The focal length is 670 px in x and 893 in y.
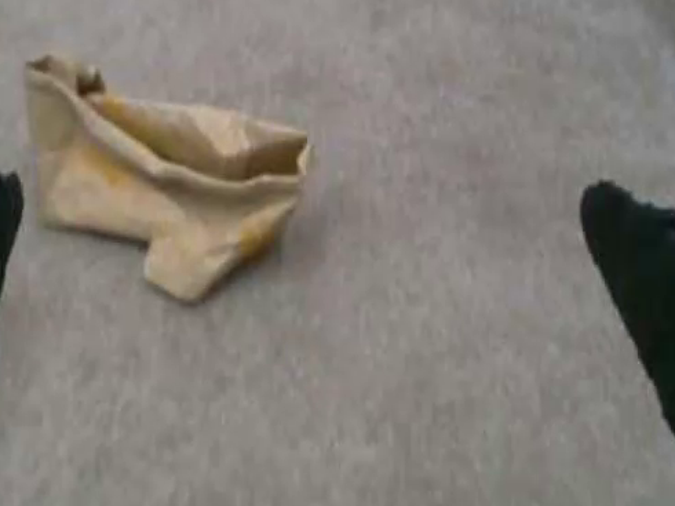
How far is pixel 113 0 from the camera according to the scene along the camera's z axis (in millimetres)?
575

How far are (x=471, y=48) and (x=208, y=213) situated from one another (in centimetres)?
23.9

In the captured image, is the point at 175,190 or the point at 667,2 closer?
the point at 175,190

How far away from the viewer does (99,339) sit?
0.348 meters

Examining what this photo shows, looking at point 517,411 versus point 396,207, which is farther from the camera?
point 396,207

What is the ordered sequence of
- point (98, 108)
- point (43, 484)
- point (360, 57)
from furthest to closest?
point (360, 57) > point (98, 108) > point (43, 484)

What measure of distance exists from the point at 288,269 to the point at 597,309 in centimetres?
15.7

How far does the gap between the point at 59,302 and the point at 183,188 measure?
0.086 m

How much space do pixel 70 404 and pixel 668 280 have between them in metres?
0.288

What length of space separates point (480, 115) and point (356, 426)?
20.6 cm

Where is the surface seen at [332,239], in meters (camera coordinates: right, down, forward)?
(-0.004, -0.006, 0.390)

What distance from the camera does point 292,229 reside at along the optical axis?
1.297 ft

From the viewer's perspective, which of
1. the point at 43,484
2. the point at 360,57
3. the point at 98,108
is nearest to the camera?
the point at 43,484

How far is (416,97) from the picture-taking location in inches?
18.52

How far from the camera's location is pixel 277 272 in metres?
0.376

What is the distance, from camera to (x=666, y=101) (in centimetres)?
45.8

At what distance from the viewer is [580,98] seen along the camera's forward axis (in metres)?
0.464

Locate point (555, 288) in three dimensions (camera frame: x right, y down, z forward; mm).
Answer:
(110, 13, 365)

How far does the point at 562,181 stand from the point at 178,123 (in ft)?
0.739

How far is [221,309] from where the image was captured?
360 mm

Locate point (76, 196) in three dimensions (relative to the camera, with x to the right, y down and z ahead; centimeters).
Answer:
(-15.9, -2.5, 39.1)

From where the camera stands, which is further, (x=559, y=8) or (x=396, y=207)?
(x=559, y=8)

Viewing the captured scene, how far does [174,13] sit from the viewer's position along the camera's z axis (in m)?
0.556
